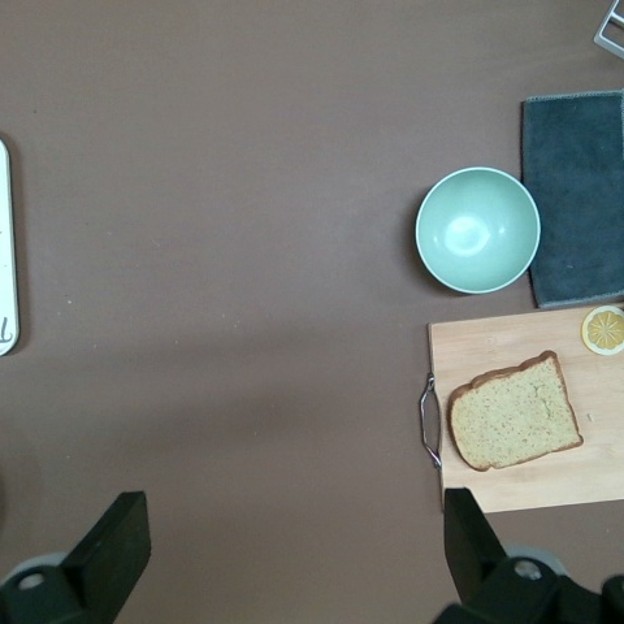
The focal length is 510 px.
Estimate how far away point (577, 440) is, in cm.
59.8
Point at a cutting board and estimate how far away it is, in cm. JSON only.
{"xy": [592, 473], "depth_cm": 60.2}
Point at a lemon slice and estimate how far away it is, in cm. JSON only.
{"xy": [606, 325], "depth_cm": 58.5}
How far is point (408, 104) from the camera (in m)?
0.575
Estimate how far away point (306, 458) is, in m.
0.608
